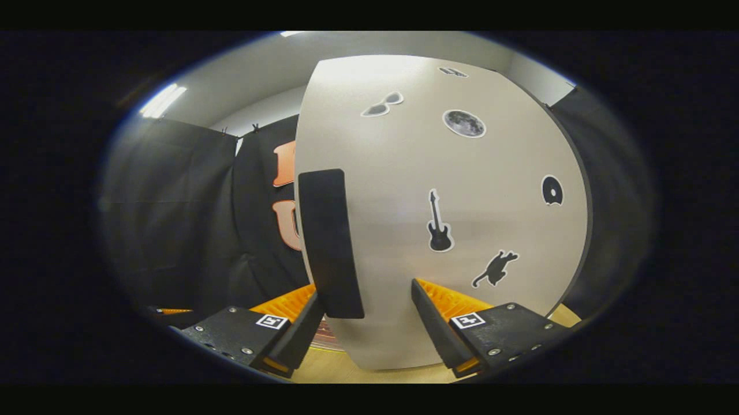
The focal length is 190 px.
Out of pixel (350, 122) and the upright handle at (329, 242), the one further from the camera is pixel (350, 122).
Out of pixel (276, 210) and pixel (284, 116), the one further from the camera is pixel (284, 116).
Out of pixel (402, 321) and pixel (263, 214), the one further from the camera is pixel (263, 214).
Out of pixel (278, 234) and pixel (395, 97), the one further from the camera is pixel (278, 234).
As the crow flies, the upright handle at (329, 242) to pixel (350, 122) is 4.5 inches.
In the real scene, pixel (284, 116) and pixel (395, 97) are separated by 76.6 inches, point to point.
